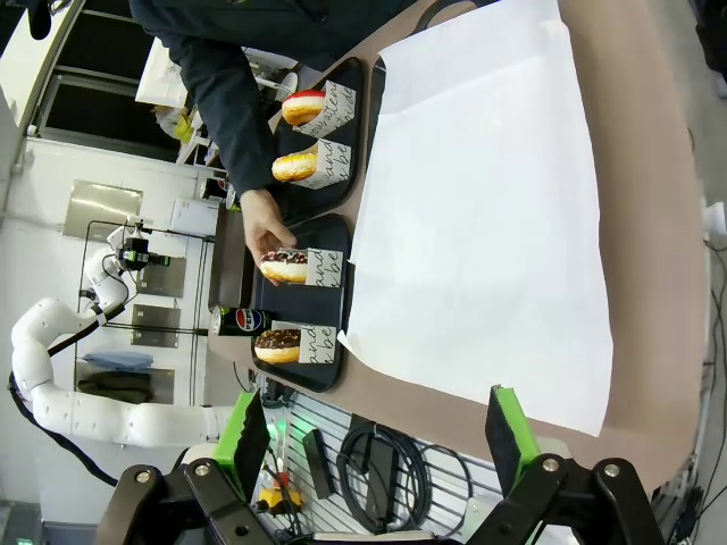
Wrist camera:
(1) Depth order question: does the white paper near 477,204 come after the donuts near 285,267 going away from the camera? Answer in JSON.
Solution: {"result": false}
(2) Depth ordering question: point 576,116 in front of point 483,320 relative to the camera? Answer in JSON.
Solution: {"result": true}
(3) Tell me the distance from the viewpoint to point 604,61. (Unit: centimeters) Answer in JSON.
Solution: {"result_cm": 27.4}
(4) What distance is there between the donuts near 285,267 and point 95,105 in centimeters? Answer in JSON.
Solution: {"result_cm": 355.2}
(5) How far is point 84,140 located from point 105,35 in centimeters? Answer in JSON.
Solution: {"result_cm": 109.0}
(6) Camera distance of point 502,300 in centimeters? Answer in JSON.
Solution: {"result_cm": 34.5}
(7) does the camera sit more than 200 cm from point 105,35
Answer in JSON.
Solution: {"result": true}
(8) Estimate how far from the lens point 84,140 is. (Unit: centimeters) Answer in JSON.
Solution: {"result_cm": 285.0}
